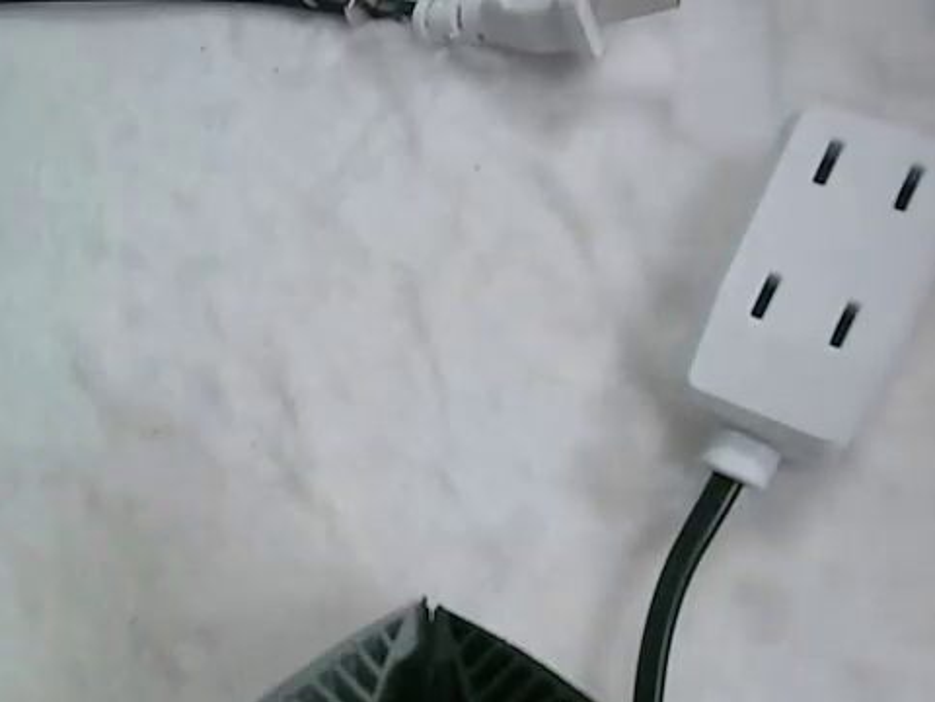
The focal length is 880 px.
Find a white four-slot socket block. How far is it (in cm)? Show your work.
Position in the image: (832, 273)
Endpoints: (759, 437), (899, 129)
Size in the image = √((899 - 759)² + (437 - 129)²) = 338 px
Physical size ≈ 4.5 cm
Distance = focal length · physical size / size in the image = 880 · 4.5 / 338 = 11.7 cm
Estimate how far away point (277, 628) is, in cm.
15.6
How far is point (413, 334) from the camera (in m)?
0.155
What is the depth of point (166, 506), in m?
0.165
